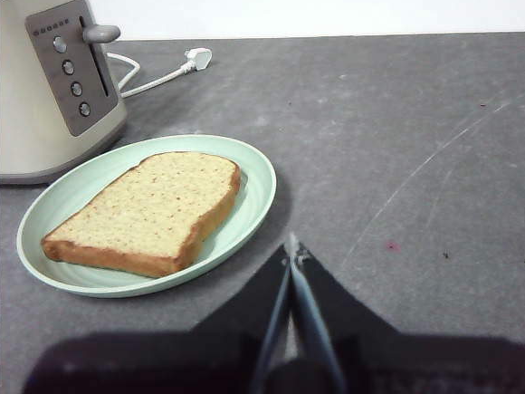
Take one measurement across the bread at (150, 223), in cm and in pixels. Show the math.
True span ≈ 14.0 cm
Edge pixels: (96, 267), (228, 160)
Span in pixels = √((228 - 96)² + (267 - 160)²) = 170 px
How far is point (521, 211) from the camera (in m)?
0.312
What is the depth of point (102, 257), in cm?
28.5
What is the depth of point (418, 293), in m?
0.260
